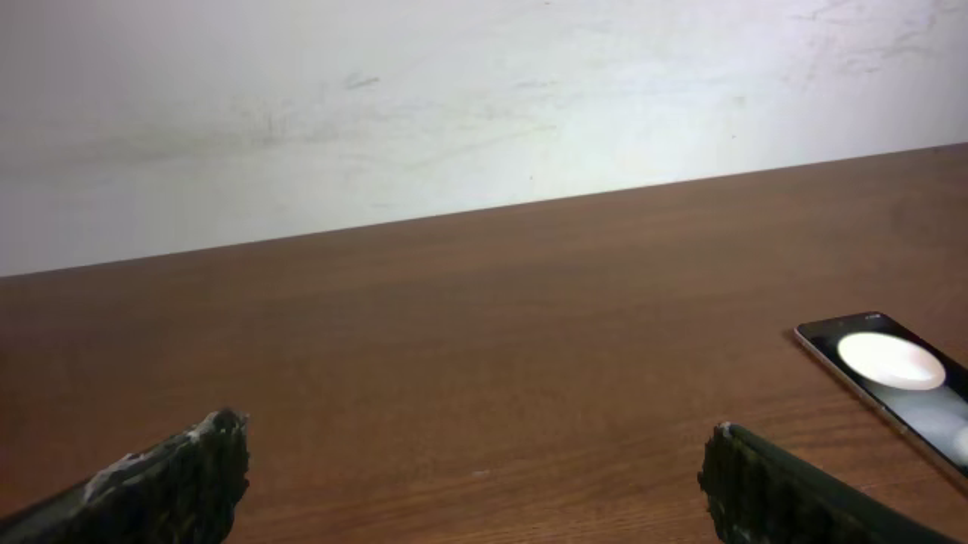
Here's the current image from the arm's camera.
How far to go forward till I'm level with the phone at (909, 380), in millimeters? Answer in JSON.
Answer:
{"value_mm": 183}
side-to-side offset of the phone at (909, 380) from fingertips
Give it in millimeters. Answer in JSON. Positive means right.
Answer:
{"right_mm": 276}
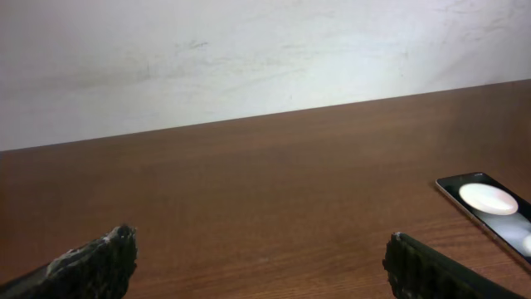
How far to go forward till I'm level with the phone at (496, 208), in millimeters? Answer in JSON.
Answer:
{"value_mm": 183}
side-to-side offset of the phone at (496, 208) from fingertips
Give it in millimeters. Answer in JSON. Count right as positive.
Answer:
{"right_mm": 274}
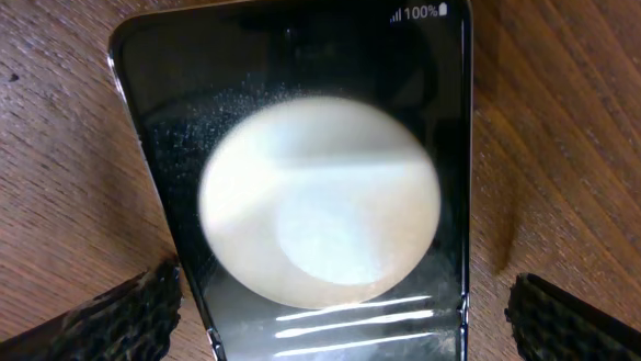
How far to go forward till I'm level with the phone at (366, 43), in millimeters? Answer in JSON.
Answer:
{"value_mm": 6}
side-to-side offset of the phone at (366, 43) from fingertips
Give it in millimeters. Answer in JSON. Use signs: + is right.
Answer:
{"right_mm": 4}
